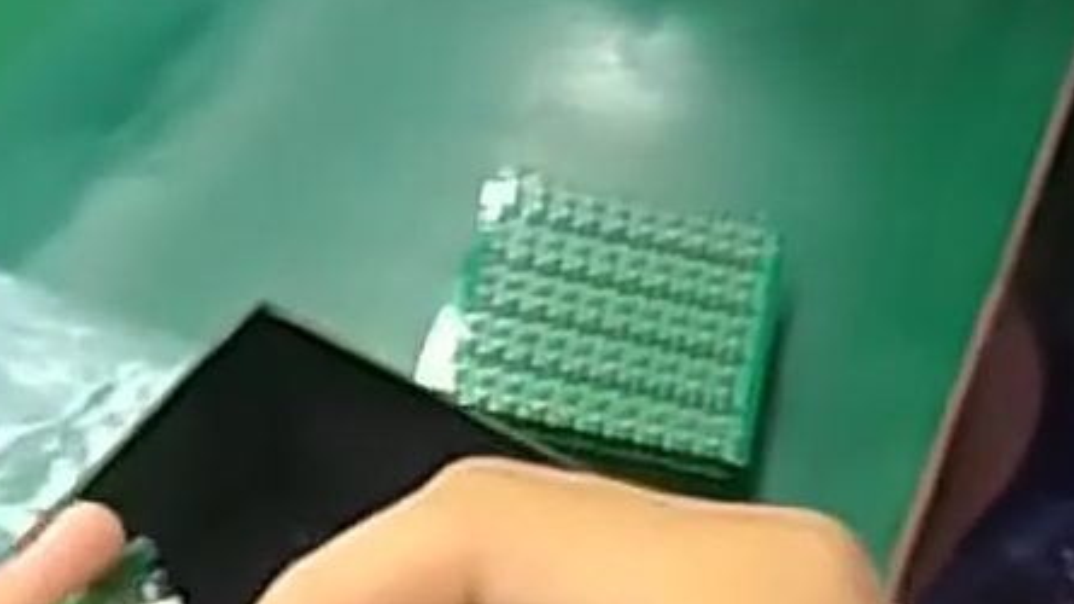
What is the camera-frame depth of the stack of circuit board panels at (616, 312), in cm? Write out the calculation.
Edges: (457, 294), (774, 367)
Physical size across the view ≈ 8.6 cm
Apparent size = √((774 − 457)² + (367 − 294)²) = 325 px
Focal length ≈ 1920 px
Depth = focal length × physical size / apparent size = 1920 × 8.6 / 325 = 50.8 cm
